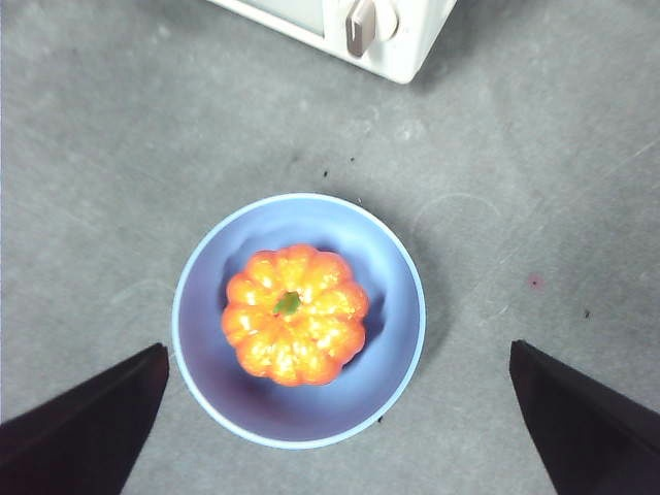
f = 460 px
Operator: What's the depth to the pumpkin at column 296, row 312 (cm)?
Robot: 24.8 cm
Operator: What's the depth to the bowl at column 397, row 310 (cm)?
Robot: 27.8 cm
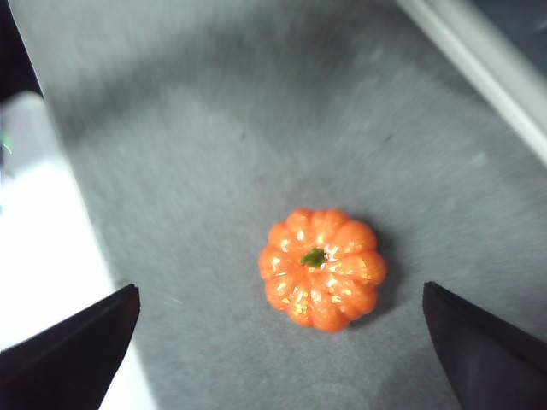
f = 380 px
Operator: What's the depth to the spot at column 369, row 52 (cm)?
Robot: 33.9 cm
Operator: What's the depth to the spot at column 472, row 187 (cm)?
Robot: 29.0 cm
